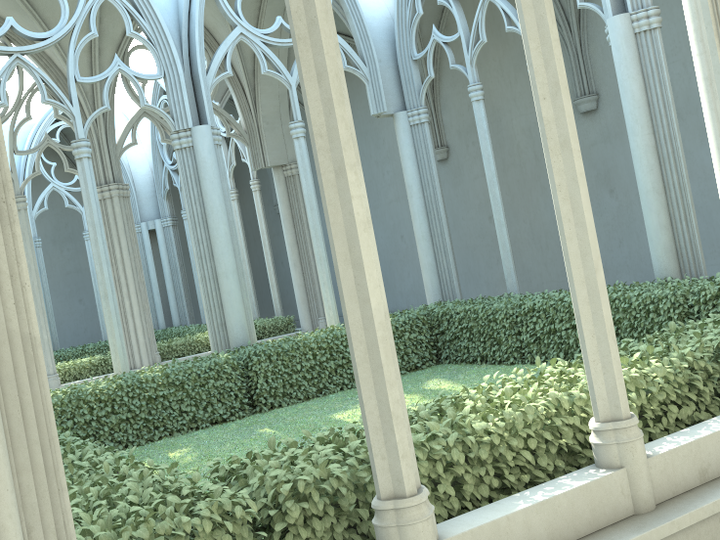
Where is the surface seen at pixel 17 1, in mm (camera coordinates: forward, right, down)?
(14324, -5780, -4521)

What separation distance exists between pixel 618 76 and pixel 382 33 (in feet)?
16.6

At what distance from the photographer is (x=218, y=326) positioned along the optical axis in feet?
39.9

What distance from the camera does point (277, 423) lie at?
10303mm

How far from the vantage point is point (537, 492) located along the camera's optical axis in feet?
13.2

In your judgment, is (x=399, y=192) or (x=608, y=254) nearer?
(x=608, y=254)

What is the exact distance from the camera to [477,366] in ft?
39.4

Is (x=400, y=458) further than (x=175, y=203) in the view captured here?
No

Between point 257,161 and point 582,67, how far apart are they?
262 inches

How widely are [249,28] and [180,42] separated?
1.07m

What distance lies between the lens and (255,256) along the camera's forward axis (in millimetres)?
29980

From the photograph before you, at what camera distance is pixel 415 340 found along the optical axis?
42.1 feet

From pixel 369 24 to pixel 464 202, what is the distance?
6.71 metres

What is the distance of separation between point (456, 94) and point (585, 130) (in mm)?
3880

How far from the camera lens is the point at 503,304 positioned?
11.7 metres

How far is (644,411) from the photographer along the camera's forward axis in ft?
16.8

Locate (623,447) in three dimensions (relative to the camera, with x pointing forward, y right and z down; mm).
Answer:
(4182, 1251, 841)

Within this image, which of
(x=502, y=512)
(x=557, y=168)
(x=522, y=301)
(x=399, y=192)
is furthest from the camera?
(x=399, y=192)

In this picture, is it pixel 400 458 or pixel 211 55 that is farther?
pixel 211 55

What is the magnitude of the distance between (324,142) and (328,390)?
860cm

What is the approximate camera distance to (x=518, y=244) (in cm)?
1881

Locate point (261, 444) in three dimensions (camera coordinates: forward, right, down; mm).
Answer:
(9118, -1041, 1836)

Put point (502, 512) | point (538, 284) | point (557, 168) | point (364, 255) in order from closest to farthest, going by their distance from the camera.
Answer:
point (364, 255)
point (502, 512)
point (557, 168)
point (538, 284)
